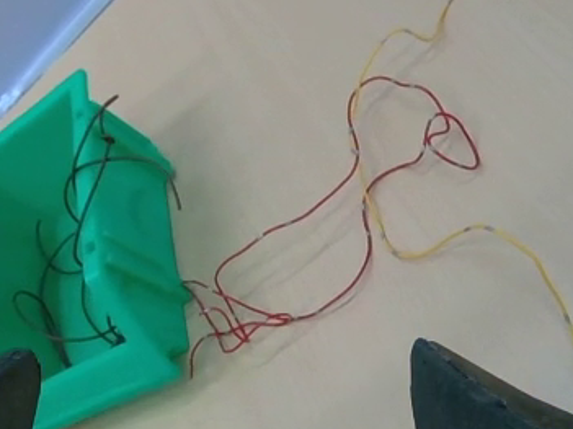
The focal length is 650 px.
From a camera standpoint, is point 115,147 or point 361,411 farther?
point 115,147

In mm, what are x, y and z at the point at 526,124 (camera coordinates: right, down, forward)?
(106, -39, 299)

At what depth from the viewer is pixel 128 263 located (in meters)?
0.313

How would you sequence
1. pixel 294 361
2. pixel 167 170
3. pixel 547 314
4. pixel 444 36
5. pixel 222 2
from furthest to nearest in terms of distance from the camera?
pixel 222 2 > pixel 167 170 > pixel 444 36 > pixel 294 361 > pixel 547 314

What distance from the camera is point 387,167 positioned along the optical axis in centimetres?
32.9

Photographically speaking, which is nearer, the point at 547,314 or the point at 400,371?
the point at 547,314

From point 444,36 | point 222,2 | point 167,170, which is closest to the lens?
point 444,36

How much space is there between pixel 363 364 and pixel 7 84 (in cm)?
46.4

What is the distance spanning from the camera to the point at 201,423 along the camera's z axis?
1.069 ft

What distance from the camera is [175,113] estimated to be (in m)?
0.440

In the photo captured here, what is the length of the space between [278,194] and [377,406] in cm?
13.3

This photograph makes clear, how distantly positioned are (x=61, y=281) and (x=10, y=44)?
0.859 feet

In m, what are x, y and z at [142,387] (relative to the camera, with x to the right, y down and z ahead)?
(-0.074, 0.089, 0.321)

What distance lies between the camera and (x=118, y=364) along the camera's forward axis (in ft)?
1.041

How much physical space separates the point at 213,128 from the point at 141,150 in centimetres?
5.0

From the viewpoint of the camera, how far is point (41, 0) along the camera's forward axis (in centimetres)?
56.0

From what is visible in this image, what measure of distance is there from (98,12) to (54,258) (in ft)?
0.789

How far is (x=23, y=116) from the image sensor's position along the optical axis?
15.25 inches

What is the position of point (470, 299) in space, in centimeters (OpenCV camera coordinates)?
(7.9, 3.7, 27.9)

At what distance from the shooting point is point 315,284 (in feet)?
1.061

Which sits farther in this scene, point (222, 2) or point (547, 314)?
point (222, 2)

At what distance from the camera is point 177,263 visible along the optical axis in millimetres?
381

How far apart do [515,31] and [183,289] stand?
21.4 centimetres
